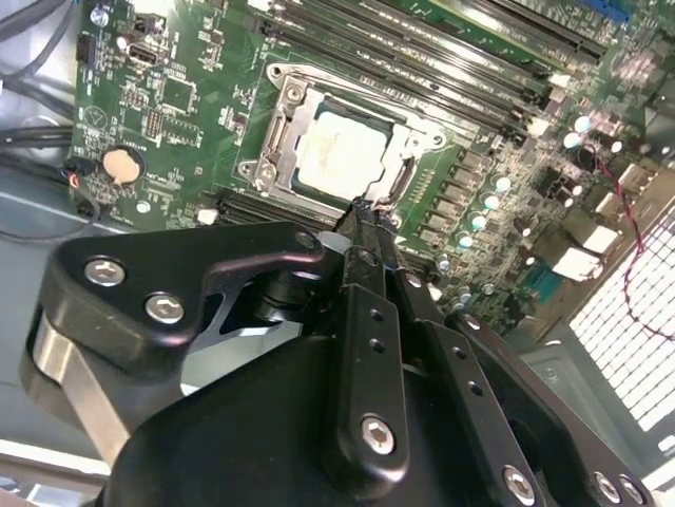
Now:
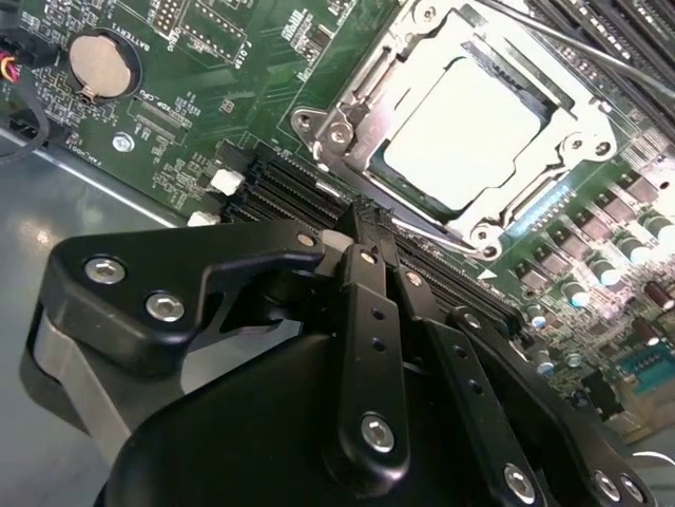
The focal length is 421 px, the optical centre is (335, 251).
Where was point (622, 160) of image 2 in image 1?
[454, 143]
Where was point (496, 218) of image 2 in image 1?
[386, 200]
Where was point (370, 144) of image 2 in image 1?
[288, 173]
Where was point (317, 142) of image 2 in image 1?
[257, 179]
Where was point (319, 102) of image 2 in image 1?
[252, 155]
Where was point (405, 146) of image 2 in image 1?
[309, 169]
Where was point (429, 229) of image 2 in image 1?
hidden
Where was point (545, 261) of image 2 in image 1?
[430, 221]
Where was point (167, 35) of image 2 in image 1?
[154, 139]
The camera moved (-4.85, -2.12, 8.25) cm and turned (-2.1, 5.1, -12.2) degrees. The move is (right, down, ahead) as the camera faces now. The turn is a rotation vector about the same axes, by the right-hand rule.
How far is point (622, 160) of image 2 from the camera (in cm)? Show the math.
Same point in image 1: (454, 143)
Lens distortion: small
With the camera's turn undone = (454, 143) rotated by (2.1, -5.1, 12.2) degrees = (437, 153)
Shift in x = 437 - 622 = -185 px
Pixels from centre = 437 - 335 = 102 px
Depth = (focal length × move right - pixels from centre × move ahead) / shift = (421 × (-4.85) - 102 × 8.25) / (-185) = (-2041.85 - 841.5) / (-185) = -2883.35 / (-185) = 15.6 cm
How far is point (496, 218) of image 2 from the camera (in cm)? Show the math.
Same point in image 1: (386, 200)
Lens distortion: small
With the camera's turn undone = (386, 200) rotated by (2.1, -5.1, 12.2) degrees = (360, 193)
Shift in x = 360 - 496 = -136 px
Pixels from centre = 360 - 335 = 25 px
Depth = (focal length × move right - pixels from centre × move ahead) / shift = (421 × (-4.85) - 25 × 8.25) / (-136) = (-2041.85 - 206.25) / (-136) = -2248.1 / (-136) = 16.5 cm
